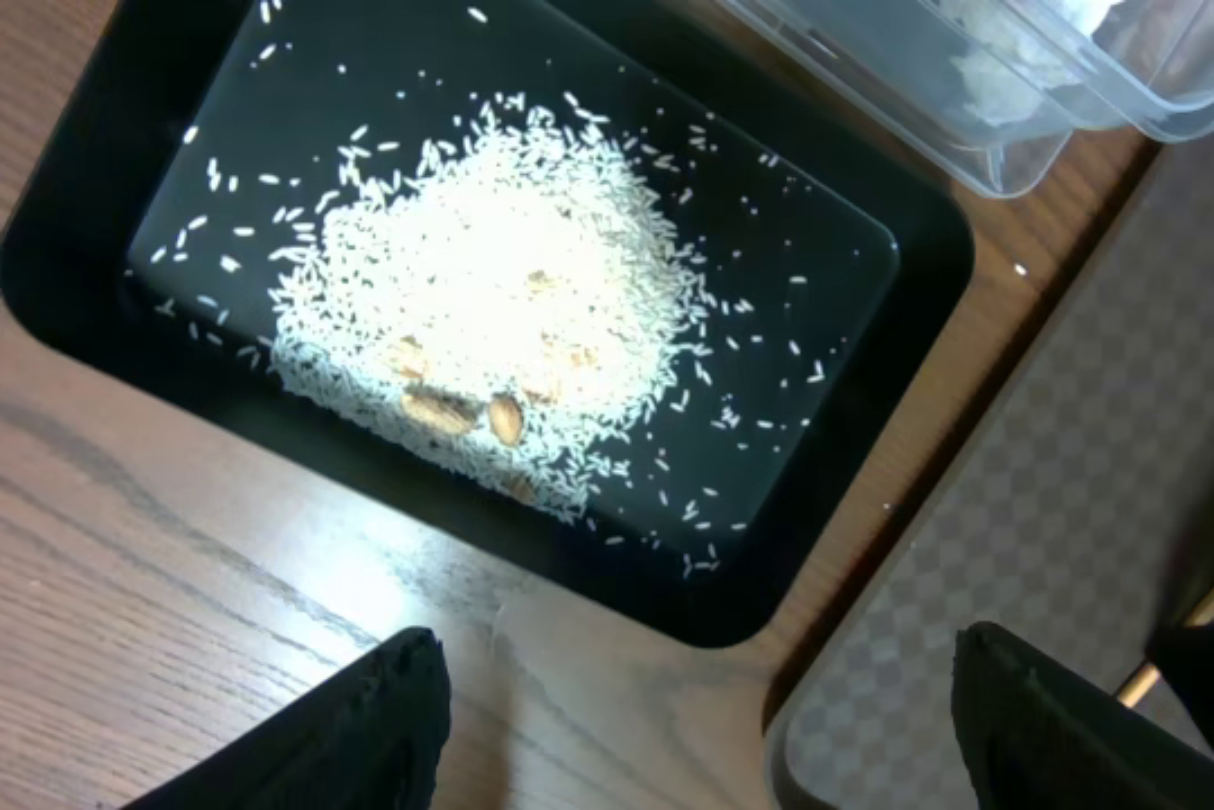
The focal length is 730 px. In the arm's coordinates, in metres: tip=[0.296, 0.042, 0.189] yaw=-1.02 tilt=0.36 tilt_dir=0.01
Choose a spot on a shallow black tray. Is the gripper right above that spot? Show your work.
Shallow black tray: at (165, 46)
Where the gripper would land: (595, 420)
Offset right in the picture ≈ -0.133 m
Offset up in the picture ≈ 0.123 m
Picture right, in the arm's axes = (cos(yaw), sin(yaw)) = (cos(-1.02), sin(-1.02)) = (0.523, -0.852)
Picture up, in the arm's axes = (-sin(yaw), cos(yaw)) = (0.852, 0.523)
Move = offset right × picture right + offset up × picture up = -0.133 × (0.523, -0.852) + 0.123 × (0.852, 0.523) = (0.035, 0.178) m
Goal = tip + move = (0.296, 0.042) + (0.035, 0.178) = (0.331, 0.220) m
Distance to move = √(0.035² + 0.178²) = 0.181 m
Lined up (within 0.02 m)? 0.181 ≥ 0.02, so no
